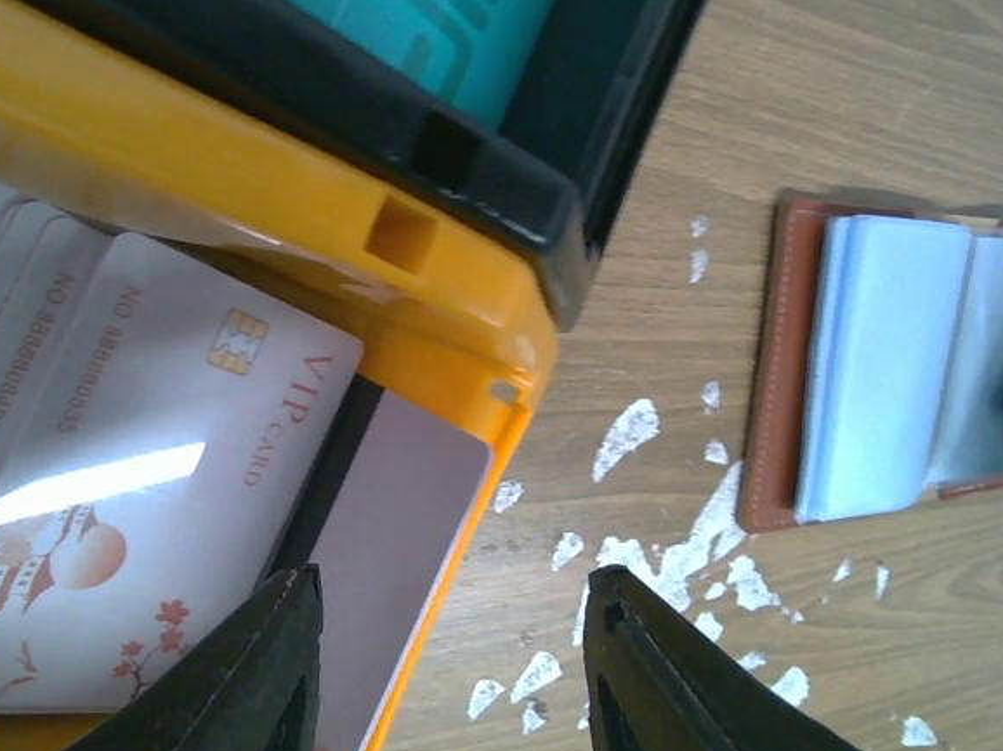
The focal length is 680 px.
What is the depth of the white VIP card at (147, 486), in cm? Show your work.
True span ≈ 8.7 cm
Opposite edges: (39, 710), (244, 287)
Apparent span = sqrt((244 - 39)^2 + (710 - 287)^2) = 470 px
Depth = focal length * true span / apparent span = 680 * 8.7 / 470 = 12.6 cm
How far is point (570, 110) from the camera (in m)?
0.129
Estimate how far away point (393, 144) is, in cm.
7.1
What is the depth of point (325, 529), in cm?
13.5
